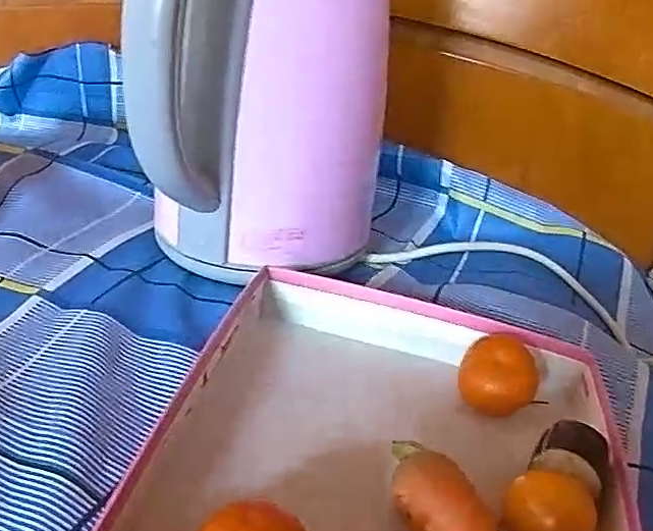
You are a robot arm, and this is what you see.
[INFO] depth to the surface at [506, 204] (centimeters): 51.8
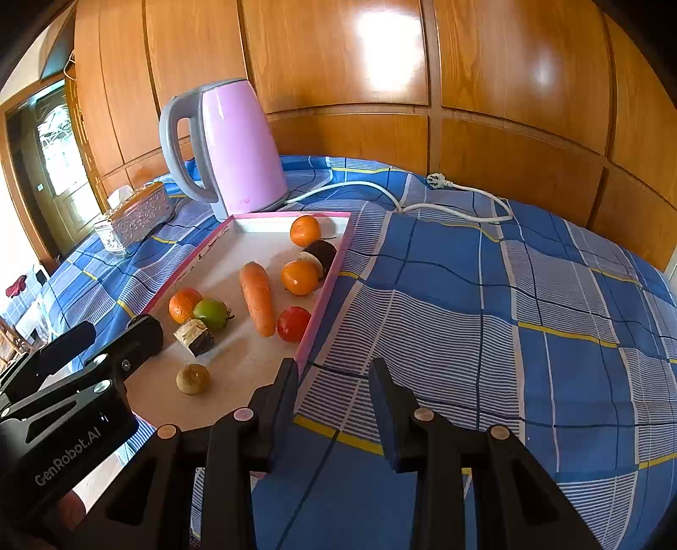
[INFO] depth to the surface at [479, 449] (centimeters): 6.2
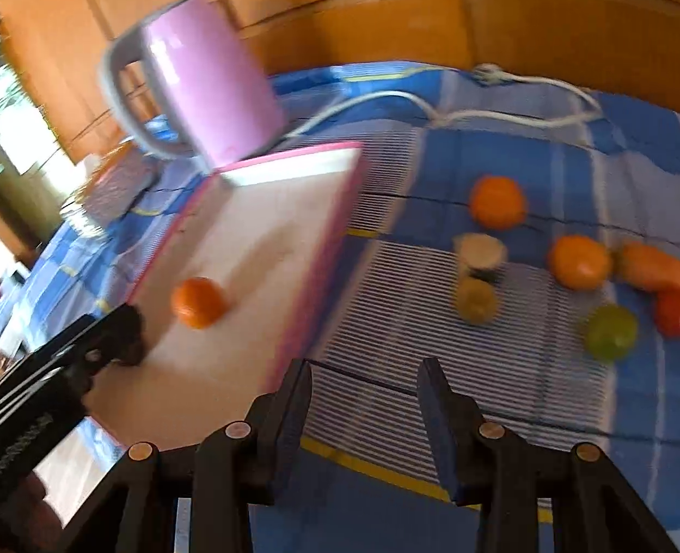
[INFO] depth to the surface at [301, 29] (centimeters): 41.8
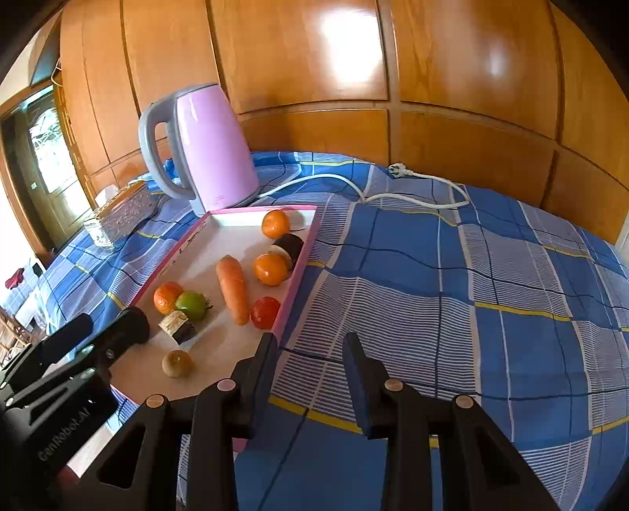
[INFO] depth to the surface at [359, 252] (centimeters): 29.1
